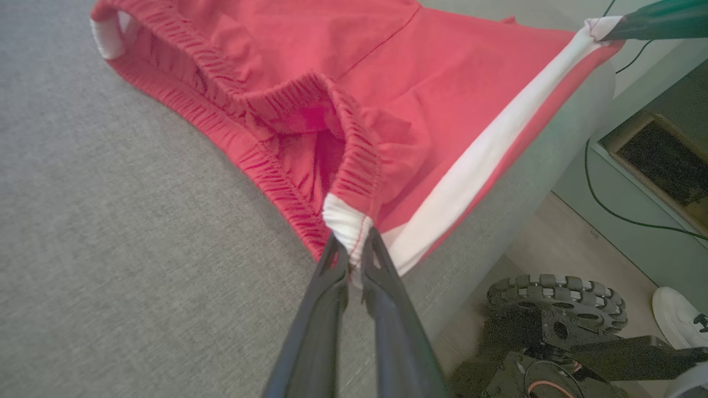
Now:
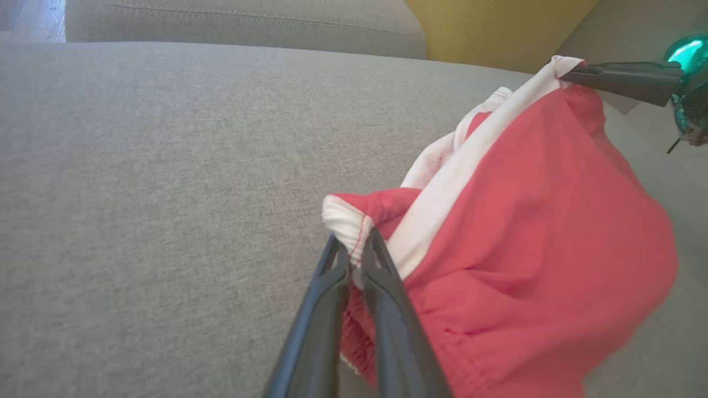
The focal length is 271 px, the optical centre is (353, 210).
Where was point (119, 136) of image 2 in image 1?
out of view
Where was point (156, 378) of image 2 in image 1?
out of view
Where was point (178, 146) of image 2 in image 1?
out of view
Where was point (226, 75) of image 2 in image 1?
out of view
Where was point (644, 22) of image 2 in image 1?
out of view
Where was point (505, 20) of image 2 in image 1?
out of view
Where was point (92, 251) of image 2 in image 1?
out of view
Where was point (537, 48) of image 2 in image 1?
out of view
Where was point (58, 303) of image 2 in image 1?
out of view
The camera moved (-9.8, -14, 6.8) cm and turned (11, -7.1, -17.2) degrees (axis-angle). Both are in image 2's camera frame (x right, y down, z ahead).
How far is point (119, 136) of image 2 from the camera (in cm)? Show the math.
In image 1: out of view, so can't triangulate
Depth ≈ 13.5 cm
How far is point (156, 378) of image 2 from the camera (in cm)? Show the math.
In image 1: out of view, so can't triangulate
Depth ≈ 8.6 cm
